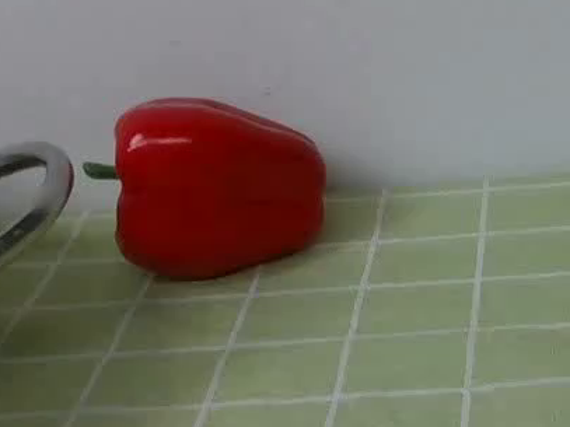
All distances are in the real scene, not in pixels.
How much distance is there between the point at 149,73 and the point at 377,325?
0.169 meters

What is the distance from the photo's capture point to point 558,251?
0.454m

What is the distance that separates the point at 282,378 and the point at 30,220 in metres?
0.092

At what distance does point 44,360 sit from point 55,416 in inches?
1.48

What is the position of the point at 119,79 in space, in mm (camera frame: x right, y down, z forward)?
(-67, -55, 548)

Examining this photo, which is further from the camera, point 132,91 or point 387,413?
point 132,91

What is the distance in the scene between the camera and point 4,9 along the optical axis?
54.0 cm

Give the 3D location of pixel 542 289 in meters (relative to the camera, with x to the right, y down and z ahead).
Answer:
(0.089, 0.026, 0.434)

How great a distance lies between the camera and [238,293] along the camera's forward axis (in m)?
0.476

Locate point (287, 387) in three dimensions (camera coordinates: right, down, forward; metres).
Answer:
(0.001, 0.056, 0.411)

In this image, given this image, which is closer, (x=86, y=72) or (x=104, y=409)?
(x=104, y=409)

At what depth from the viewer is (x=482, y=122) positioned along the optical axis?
523 mm

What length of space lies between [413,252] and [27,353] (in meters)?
0.143

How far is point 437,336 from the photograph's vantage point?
420 mm

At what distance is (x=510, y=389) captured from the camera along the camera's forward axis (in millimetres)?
383

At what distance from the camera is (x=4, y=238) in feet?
1.299

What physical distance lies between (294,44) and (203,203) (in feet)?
0.276

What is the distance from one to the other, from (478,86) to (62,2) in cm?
16.9

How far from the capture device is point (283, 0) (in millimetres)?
510

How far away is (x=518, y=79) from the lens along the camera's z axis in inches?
20.02

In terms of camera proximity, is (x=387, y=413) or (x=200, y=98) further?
(x=200, y=98)
